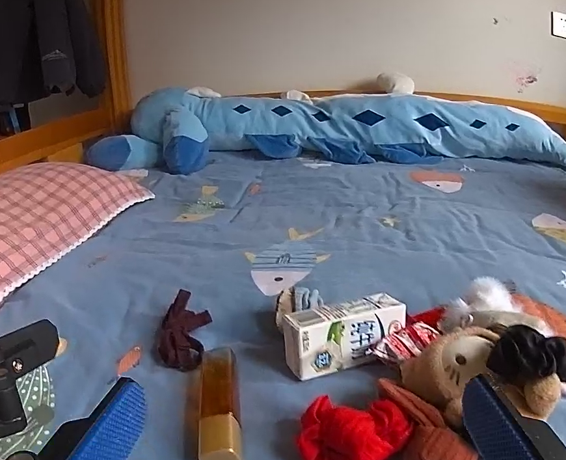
Now find how far the brown plush toy at (467, 362) is from the gold cap at (220, 445). 190 mm
With the brown plush toy at (467, 362) as zero, what's the depth of the white milk carton at (345, 336)? 81 mm
quick q: the crinkled red-and-silver wrapper at (402, 342) under 600 mm from the cam? yes
Tell me the distance between the white milk carton at (345, 336) and point (382, 84). 1009 mm
